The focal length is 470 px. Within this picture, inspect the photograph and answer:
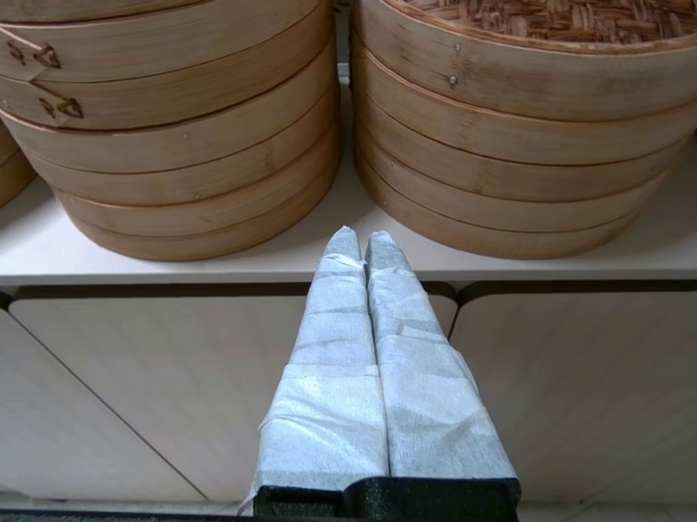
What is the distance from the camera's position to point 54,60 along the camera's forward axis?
253 mm

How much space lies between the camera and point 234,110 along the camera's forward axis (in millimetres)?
303

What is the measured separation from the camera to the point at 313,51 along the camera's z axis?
1.075ft

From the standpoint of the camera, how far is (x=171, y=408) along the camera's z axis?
0.63 m

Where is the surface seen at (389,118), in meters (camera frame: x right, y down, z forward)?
(0.029, -0.105, 0.352)

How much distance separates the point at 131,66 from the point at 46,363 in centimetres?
41.8

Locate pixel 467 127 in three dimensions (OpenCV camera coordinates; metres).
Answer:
(0.076, -0.086, 0.311)

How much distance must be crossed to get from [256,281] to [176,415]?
0.36 metres

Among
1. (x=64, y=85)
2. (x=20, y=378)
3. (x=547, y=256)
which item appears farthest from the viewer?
(x=20, y=378)

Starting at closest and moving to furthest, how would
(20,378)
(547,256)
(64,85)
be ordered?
1. (64,85)
2. (547,256)
3. (20,378)

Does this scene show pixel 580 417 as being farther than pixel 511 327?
Yes

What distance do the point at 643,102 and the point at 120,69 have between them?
30.0cm

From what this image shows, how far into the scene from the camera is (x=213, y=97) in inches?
11.38

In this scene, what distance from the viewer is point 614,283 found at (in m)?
0.41

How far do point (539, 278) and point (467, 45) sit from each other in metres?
0.20

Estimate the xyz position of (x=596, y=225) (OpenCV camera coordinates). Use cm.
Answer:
(18.9, -2.7, 37.2)

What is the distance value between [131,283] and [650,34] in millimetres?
424

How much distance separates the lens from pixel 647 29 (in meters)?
0.28

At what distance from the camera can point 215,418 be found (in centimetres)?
65.7

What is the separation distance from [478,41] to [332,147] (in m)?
0.17

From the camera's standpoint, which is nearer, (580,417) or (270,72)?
(270,72)

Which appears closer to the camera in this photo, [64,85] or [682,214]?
[64,85]

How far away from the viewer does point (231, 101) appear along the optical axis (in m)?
0.30
